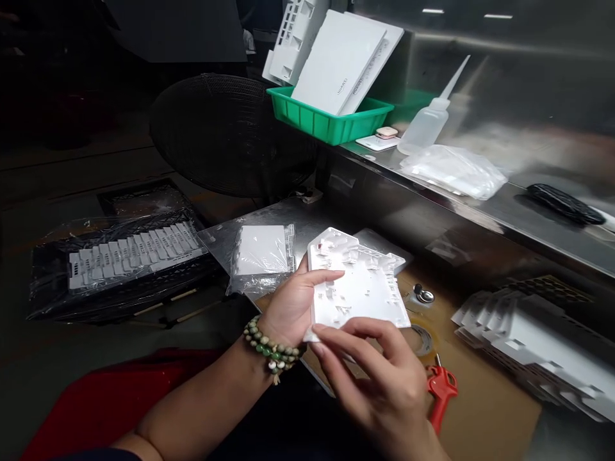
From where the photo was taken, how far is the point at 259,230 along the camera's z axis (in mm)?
681

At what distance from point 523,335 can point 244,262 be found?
661 mm

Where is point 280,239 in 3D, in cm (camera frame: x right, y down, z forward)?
(-8.7, 3.8, 66.4)

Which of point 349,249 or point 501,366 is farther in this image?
point 501,366

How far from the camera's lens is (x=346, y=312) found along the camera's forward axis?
0.24 meters

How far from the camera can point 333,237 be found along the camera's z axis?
0.27m

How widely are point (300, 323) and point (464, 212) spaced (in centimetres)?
33.2

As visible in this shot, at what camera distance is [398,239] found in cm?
71.7

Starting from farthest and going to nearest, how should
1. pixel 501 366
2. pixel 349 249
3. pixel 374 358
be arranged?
pixel 501 366 > pixel 349 249 > pixel 374 358

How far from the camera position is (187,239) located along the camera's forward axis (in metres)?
1.01

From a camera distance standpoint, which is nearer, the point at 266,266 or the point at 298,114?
the point at 298,114

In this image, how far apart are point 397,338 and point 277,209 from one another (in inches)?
29.52

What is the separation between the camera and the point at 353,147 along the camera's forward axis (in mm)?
448

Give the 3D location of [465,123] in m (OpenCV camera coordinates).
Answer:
(0.317, -0.284, 0.377)

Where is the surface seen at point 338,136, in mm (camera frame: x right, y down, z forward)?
(65, -258, 417)

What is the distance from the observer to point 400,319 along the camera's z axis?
1.042 ft

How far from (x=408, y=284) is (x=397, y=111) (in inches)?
24.98

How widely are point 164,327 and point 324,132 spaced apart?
1.54 meters

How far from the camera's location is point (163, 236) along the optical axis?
1.01 m

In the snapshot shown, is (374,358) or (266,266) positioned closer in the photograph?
(374,358)

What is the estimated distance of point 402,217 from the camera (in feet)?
2.40

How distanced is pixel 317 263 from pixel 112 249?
1.15 meters

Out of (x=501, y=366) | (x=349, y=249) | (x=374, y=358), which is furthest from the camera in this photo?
(x=501, y=366)
